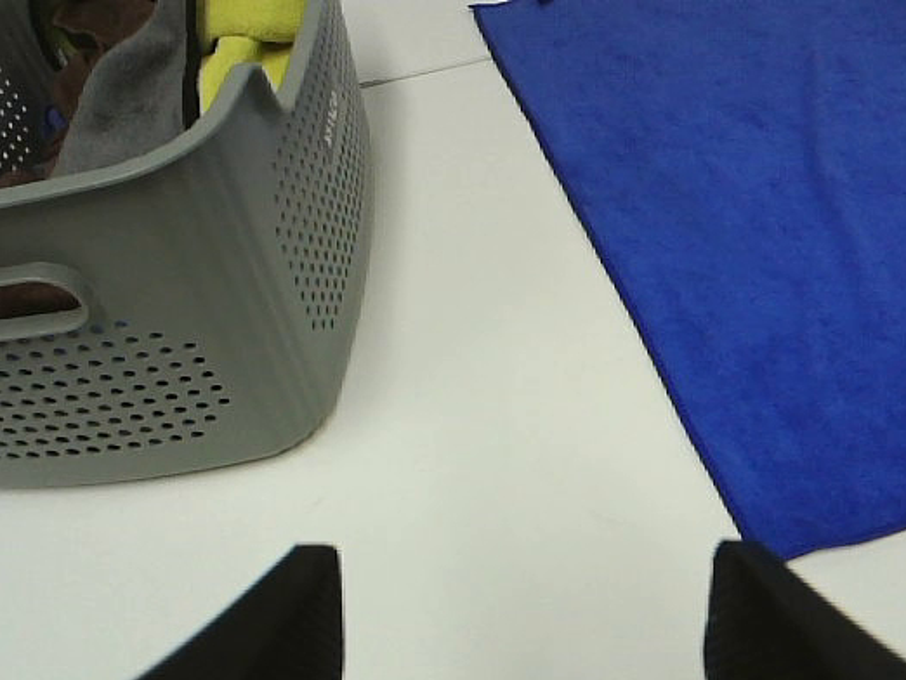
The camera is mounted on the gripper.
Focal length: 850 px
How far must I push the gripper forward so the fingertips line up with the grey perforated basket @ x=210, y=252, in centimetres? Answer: 23.9 cm
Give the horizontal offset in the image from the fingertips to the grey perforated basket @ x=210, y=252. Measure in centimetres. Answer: left: 12.1 cm
